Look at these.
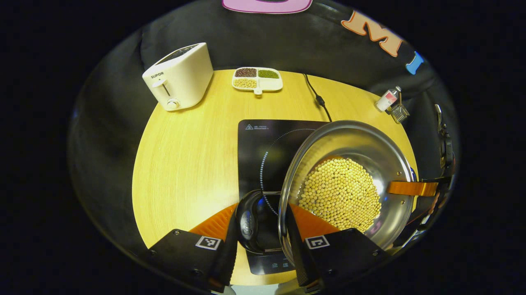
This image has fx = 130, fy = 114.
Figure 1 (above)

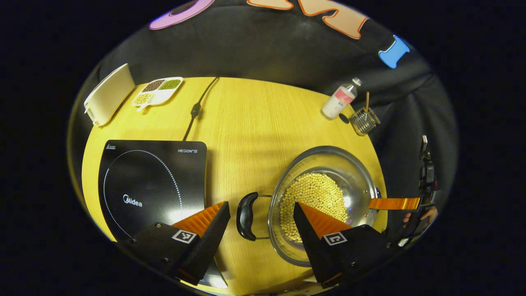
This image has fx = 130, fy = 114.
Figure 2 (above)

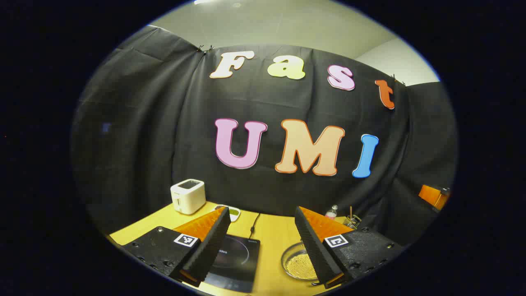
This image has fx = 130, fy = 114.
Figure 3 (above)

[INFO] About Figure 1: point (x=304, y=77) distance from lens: 16 in
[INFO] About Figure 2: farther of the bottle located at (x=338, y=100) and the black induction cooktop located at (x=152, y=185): the bottle
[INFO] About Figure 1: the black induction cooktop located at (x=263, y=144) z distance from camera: 8 in
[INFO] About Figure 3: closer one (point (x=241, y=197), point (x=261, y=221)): point (x=261, y=221)
